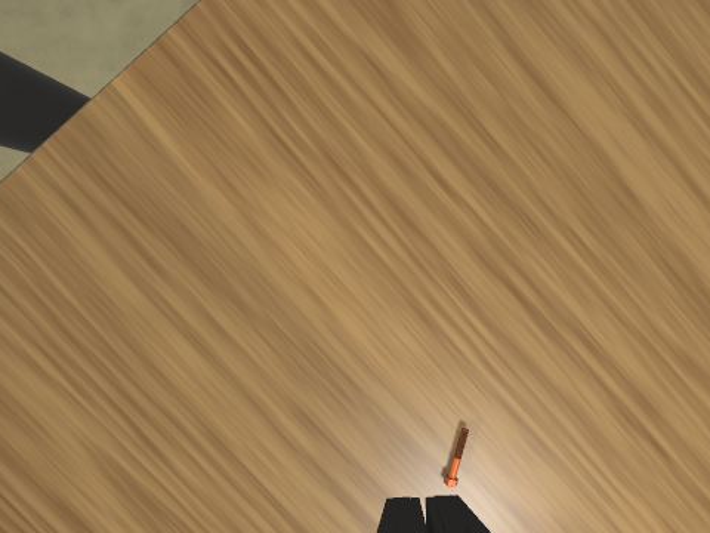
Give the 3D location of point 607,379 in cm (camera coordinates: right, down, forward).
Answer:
(19.3, 8.6, 39.1)

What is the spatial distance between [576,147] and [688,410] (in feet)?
0.725

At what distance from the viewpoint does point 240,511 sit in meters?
0.395

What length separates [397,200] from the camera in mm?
380

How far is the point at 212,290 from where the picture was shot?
383mm

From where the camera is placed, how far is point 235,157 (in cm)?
37.7

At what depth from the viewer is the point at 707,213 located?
384 millimetres

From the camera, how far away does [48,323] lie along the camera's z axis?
0.383m

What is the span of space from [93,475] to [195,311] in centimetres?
14.6

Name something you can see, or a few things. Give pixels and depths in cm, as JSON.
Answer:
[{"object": "bolt", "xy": [456, 459], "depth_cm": 38.7}]

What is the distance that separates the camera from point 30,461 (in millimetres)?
390

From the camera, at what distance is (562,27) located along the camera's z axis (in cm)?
37.3

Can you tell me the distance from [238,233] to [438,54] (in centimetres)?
19.5

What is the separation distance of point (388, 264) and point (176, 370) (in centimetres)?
17.6

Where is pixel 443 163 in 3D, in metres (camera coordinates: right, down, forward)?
(0.065, -0.076, 0.379)
